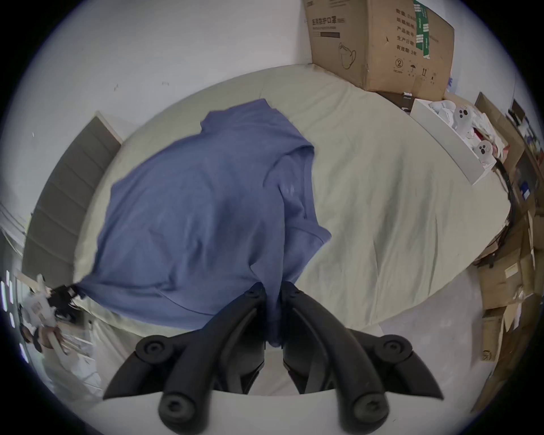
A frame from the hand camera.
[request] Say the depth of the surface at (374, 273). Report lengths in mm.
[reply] 174 millimetres
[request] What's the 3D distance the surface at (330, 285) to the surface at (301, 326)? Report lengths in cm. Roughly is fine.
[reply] 14 centimetres
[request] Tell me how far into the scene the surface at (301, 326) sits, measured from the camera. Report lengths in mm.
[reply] 65 millimetres
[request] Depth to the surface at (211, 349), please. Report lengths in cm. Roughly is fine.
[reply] 4 centimetres
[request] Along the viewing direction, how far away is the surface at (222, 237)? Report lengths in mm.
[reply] 229 millimetres
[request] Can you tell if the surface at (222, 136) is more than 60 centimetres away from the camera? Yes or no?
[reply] No
